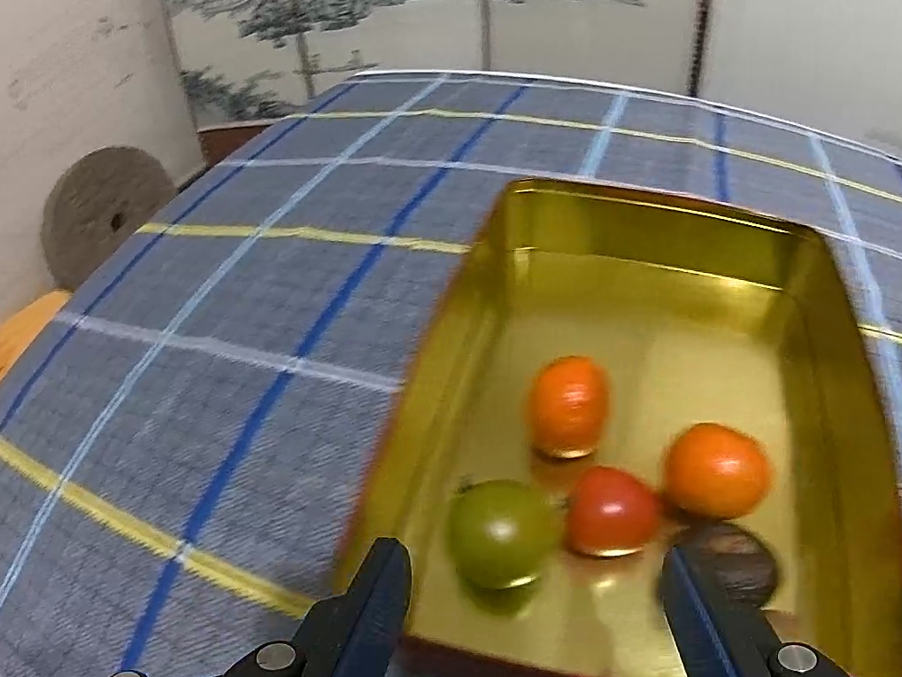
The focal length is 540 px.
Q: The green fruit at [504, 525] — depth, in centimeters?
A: 16.8 centimeters.
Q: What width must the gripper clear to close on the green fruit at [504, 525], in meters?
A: 0.036 meters.
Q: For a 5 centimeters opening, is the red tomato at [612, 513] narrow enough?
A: Yes.
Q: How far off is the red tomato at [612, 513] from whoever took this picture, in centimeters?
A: 17.7 centimeters.
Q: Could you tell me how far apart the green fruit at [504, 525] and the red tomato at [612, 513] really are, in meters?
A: 0.037 meters.
